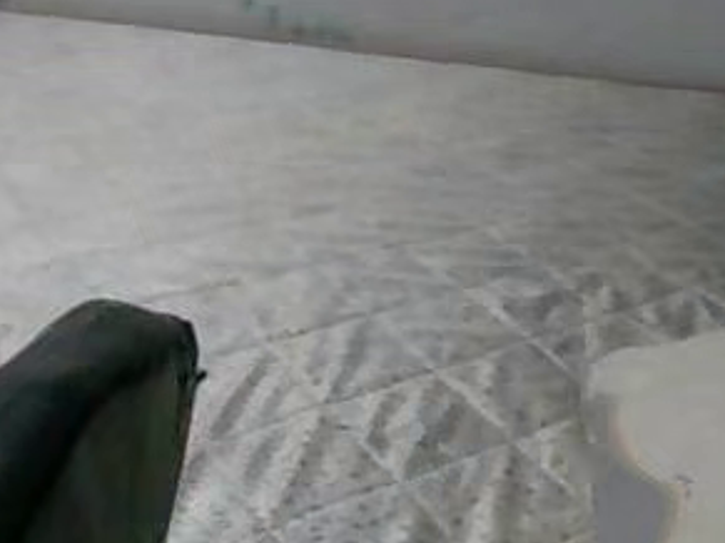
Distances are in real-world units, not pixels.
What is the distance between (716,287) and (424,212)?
28.7 centimetres

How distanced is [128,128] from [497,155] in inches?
16.30

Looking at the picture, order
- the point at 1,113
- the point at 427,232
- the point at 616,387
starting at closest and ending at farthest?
1. the point at 616,387
2. the point at 427,232
3. the point at 1,113

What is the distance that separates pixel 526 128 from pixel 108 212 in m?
0.490

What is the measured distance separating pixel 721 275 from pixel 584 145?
0.958 ft

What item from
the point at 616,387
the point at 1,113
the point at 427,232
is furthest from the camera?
the point at 1,113

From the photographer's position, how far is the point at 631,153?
3.686ft

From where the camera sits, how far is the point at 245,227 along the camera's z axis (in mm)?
964

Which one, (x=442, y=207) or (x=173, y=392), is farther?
(x=442, y=207)

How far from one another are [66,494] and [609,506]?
0.514 meters

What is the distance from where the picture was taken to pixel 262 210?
3.263 ft

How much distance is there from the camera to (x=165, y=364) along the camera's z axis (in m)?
0.093

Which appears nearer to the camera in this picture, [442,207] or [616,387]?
[616,387]

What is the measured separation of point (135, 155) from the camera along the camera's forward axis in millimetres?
1098

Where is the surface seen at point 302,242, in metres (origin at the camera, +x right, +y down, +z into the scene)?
(-0.053, -0.026, 0.942)

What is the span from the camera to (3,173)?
1058mm

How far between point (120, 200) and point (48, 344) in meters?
0.952

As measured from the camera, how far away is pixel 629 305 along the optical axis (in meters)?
0.856

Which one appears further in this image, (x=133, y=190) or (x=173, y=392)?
(x=133, y=190)

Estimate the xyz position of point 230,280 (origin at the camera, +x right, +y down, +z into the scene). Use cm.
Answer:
(-11.1, 0.8, 88.5)

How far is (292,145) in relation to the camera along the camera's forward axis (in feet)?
3.709

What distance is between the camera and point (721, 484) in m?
0.486

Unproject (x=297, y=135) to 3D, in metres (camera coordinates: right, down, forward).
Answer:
(-0.070, -0.152, 1.152)
